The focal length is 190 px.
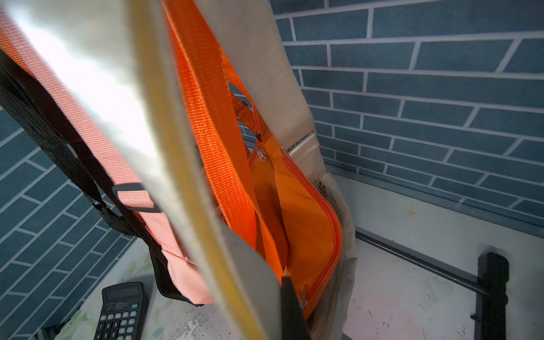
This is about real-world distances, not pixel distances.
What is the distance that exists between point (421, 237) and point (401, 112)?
23.9cm

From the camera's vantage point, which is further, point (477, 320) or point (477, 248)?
point (477, 248)

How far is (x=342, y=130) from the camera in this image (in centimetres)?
43.8

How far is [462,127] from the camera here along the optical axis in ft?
0.99

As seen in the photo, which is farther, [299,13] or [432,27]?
[299,13]

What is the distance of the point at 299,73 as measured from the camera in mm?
386

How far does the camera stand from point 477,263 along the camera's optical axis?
0.34 meters

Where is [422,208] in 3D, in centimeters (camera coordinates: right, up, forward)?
(32.3, -6.5, 41.7)

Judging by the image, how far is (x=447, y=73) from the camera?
10.26 inches

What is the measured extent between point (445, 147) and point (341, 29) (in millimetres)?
262

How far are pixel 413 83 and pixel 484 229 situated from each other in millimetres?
309

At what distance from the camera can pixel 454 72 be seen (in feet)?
0.84

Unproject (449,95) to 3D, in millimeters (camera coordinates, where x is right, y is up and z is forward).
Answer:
(256, 110, 279)

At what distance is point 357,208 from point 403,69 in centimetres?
27.8

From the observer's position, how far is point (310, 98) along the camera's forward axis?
16.53 inches

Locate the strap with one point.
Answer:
[95, 127]

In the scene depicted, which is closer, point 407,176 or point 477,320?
point 477,320

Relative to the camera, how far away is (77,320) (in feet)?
1.63
